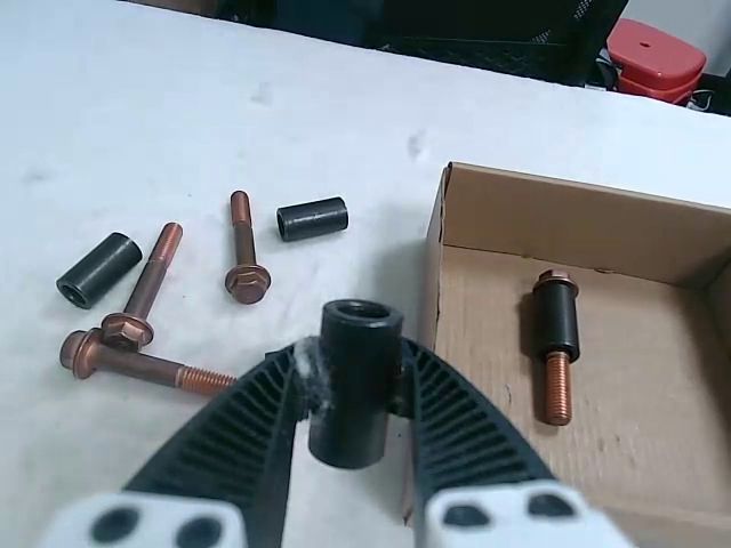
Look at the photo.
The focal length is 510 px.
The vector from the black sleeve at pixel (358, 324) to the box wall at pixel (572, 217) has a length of 177 millimeters.
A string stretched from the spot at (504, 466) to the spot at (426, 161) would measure 276 millimeters.
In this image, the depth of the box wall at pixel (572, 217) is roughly 256 millimeters.
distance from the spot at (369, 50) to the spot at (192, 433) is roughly 410 millimeters
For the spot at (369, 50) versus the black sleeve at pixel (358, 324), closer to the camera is the black sleeve at pixel (358, 324).
